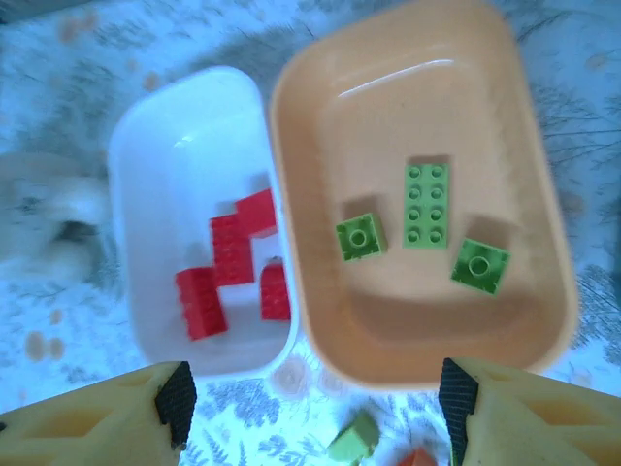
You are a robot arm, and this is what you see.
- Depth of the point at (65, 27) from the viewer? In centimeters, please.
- Roughly 48.3 centimeters
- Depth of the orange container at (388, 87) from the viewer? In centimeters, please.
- Roughly 30.7 centimeters
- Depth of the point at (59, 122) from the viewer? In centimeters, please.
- Roughly 47.8 centimeters
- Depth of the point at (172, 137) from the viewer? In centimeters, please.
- Roughly 37.2 centimeters
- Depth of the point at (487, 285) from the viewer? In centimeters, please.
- Roughly 25.4 centimeters
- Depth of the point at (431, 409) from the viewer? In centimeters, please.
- Roughly 28.7 centimeters
